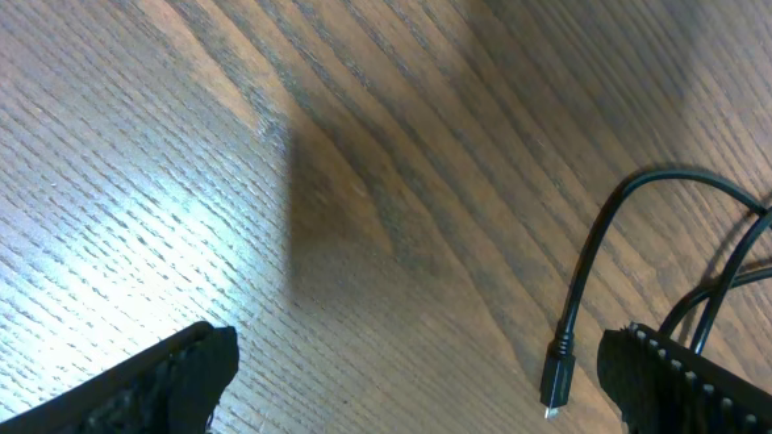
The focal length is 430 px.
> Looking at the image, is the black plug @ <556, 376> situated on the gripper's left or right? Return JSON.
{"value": "right"}
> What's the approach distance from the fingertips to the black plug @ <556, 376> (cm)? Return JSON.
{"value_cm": 5.3}
